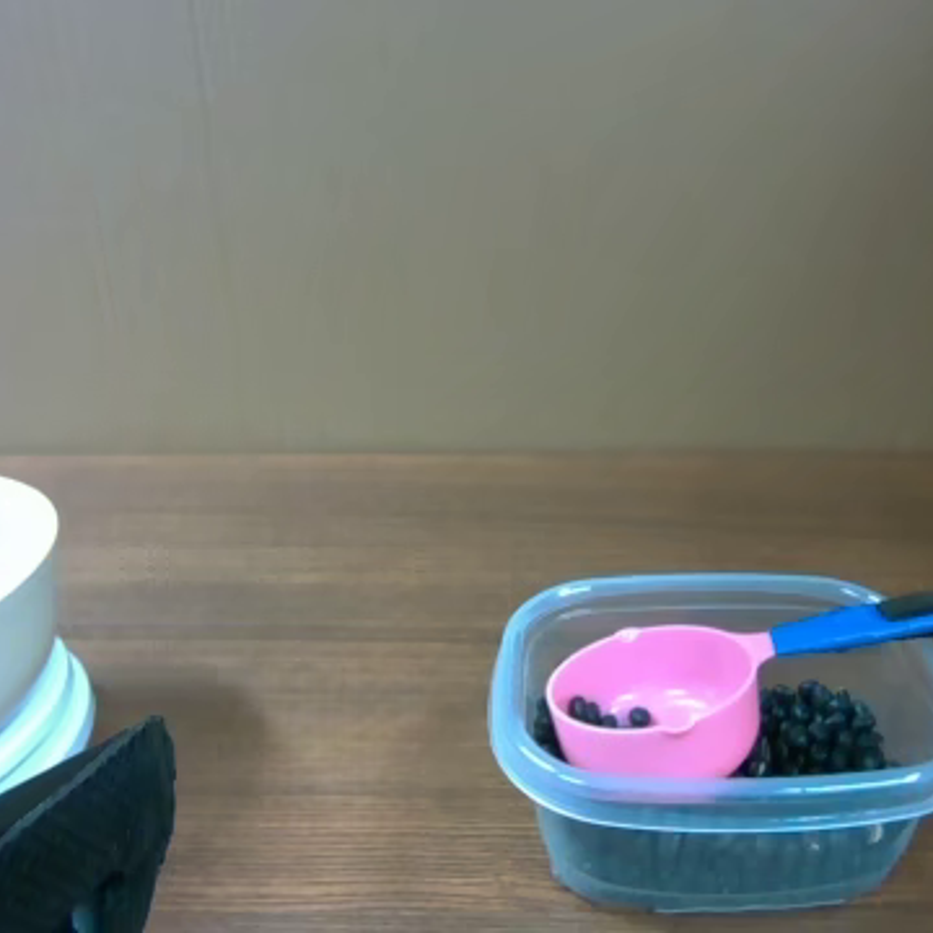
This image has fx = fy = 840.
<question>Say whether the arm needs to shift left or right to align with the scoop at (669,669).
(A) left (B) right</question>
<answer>(B) right</answer>
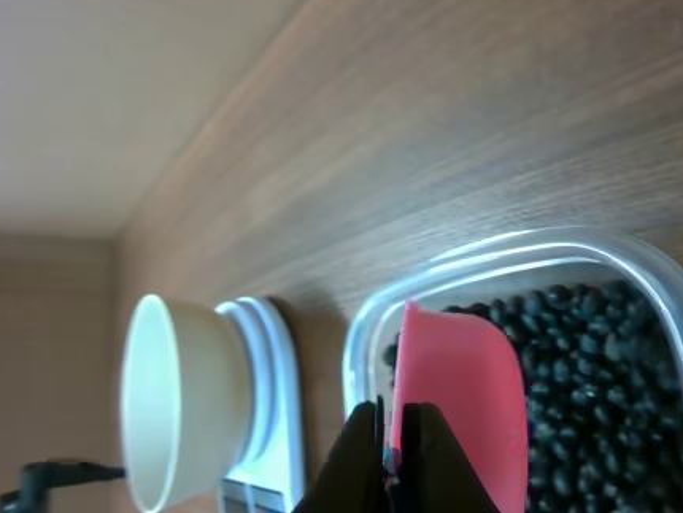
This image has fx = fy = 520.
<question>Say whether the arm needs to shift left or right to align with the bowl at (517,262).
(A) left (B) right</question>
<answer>(B) right</answer>
